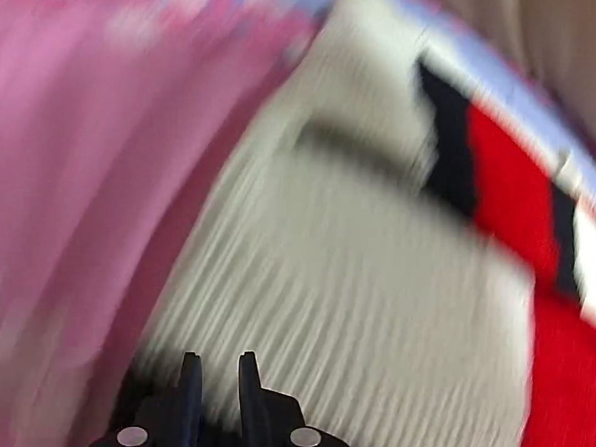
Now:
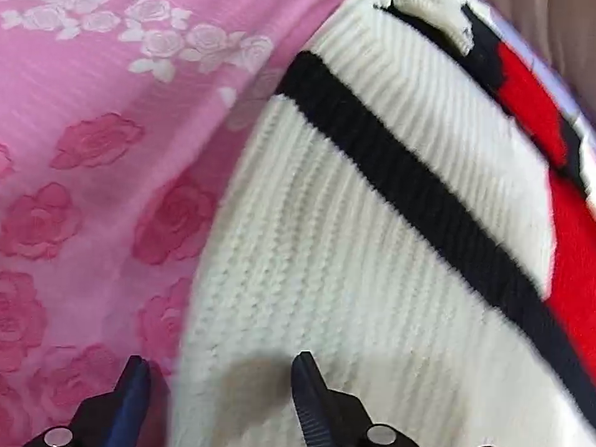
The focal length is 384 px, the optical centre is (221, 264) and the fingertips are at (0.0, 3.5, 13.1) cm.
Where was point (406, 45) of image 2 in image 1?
[325, 215]
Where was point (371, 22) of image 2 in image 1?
[266, 196]
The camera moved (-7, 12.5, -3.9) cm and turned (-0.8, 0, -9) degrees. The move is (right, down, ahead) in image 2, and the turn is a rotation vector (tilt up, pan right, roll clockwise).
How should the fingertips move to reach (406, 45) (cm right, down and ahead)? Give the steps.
Same point in image 1: (325, 215)
Lens distortion: too large to triangulate
Depth ≈ 19.6 cm
Right of the camera ≈ 11.9 cm
Down from the camera ≈ -14.0 cm
From the fingertips = (right, down, depth) - fingertips = (11.9, -14.0, 19.6) - (0.0, 3.5, 13.1) = (11.9, -17.5, 6.5) cm
Is that point where the fingertips would close? no
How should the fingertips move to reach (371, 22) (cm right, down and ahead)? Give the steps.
Same point in image 1: (266, 196)
Lens distortion: too large to triangulate
Depth ≈ 18.9 cm
Right of the camera ≈ 9.2 cm
Down from the camera ≈ -14.8 cm
From the fingertips = (right, down, depth) - fingertips = (9.2, -14.8, 18.9) - (0.0, 3.5, 13.1) = (9.2, -18.3, 5.8) cm
Is that point where the fingertips would close? no
